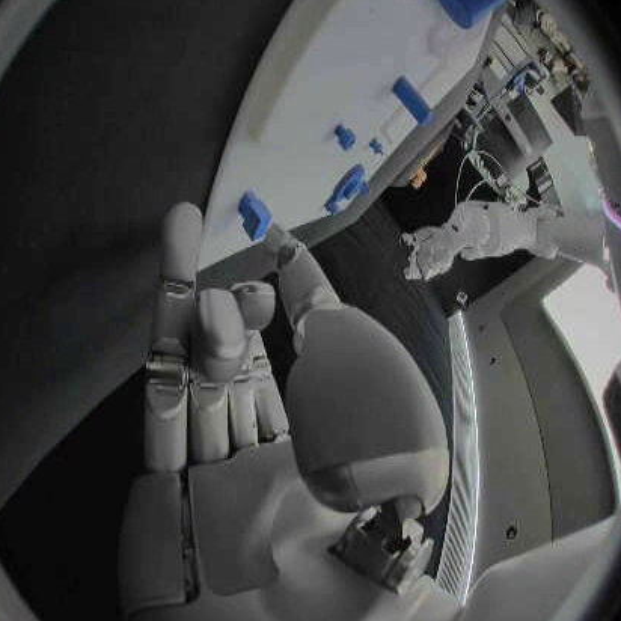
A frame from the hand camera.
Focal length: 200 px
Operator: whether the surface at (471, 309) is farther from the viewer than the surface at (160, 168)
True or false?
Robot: True
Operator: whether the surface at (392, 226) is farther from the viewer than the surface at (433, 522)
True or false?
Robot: True
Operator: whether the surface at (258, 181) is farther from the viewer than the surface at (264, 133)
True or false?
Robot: True
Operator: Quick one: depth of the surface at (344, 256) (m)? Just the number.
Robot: 1.368
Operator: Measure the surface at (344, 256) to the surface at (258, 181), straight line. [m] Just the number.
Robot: 1.270
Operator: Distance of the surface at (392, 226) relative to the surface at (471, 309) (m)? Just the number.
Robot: 1.582
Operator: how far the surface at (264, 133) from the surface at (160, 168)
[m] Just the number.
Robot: 0.057
